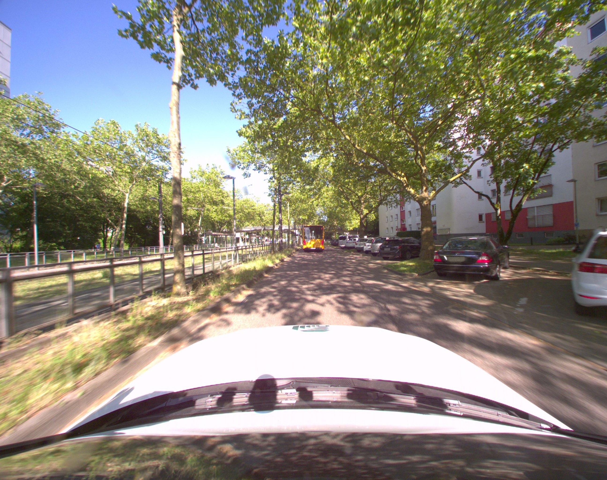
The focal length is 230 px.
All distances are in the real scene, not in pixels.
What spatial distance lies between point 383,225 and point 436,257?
53267 mm

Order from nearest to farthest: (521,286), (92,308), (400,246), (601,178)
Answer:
(92,308) < (521,286) < (400,246) < (601,178)

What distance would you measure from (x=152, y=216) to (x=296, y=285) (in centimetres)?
4850

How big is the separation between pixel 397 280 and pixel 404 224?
44285 millimetres

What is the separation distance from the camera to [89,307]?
12.5 ft

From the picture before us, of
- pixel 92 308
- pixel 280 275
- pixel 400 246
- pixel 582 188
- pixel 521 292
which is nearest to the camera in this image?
pixel 92 308

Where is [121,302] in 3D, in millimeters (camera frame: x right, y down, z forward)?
(-3790, 1284, 4625)

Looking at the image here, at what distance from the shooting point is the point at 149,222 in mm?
52331

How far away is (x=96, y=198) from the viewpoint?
1285 inches

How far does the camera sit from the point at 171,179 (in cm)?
535

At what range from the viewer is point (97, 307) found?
3.94 meters

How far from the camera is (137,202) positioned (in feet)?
91.6

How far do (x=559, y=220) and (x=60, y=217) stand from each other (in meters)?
58.8

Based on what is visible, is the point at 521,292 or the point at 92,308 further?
the point at 521,292

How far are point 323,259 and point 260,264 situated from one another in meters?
6.85

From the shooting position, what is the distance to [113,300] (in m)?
4.24

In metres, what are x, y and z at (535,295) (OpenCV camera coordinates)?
(5.37, 1.33, 5.35)

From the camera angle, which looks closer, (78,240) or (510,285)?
(510,285)

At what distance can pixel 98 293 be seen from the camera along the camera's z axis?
5441 mm

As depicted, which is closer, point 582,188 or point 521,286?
point 521,286

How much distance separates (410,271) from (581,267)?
17.1 ft

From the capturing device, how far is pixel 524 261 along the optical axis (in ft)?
32.8

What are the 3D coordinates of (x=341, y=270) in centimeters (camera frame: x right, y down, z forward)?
(163, 150, 1090)
